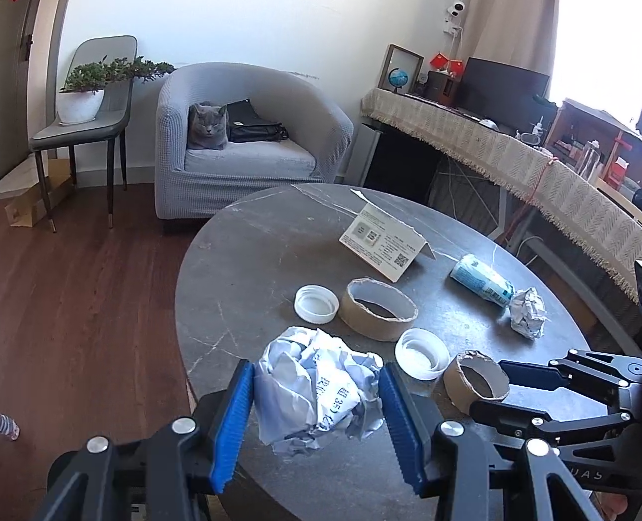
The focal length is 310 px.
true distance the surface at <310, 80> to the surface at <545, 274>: 1.46 m.
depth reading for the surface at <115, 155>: 1.27 m.
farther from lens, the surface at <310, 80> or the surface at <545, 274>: The surface at <310, 80>.
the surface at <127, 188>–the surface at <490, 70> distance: 2.04 m.
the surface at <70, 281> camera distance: 0.77 m.
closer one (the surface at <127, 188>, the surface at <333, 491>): The surface at <333, 491>.
